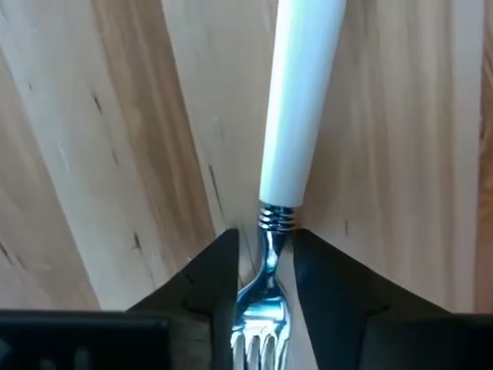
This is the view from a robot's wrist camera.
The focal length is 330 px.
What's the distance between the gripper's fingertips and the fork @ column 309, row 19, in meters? about 0.067 meters
